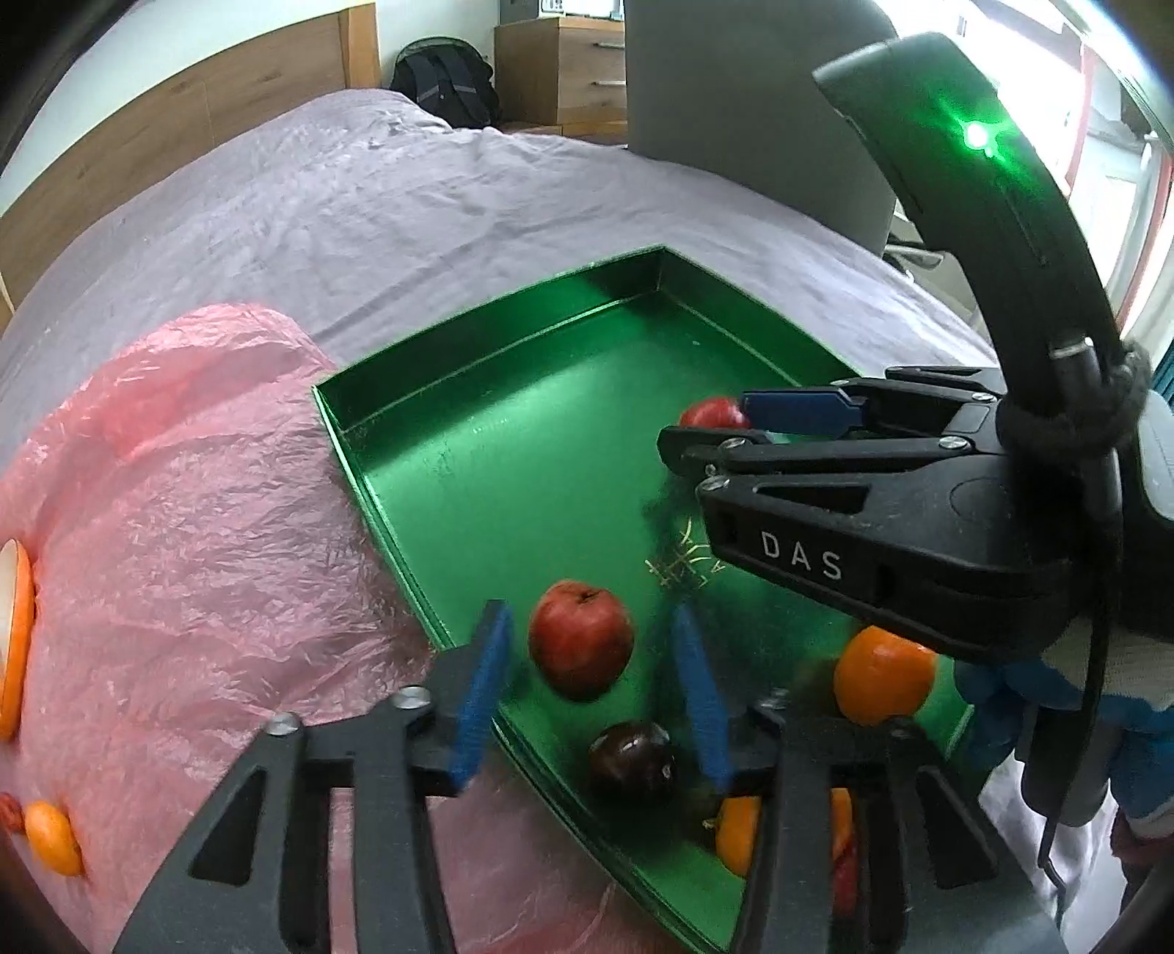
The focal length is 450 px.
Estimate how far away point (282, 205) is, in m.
0.432
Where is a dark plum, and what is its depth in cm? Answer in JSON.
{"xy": [632, 760], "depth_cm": 10.7}
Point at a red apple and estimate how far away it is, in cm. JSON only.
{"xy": [582, 637], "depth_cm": 12.3}
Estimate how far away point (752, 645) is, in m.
0.146
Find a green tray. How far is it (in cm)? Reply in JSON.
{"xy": [514, 412], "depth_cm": 20.3}
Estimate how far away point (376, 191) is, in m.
0.420
